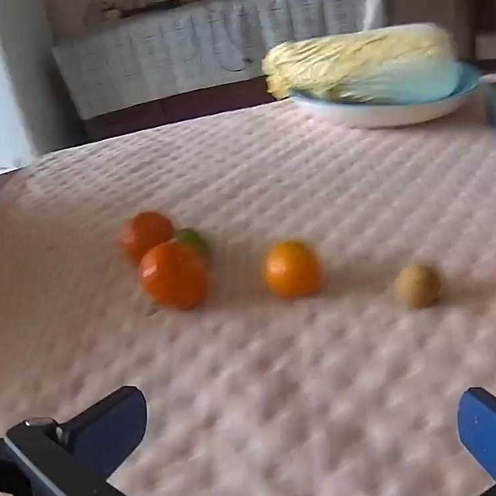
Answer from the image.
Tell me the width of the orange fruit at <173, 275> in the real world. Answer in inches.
1.4 in or so.
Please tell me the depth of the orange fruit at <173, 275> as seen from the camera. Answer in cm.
Around 24.7 cm.
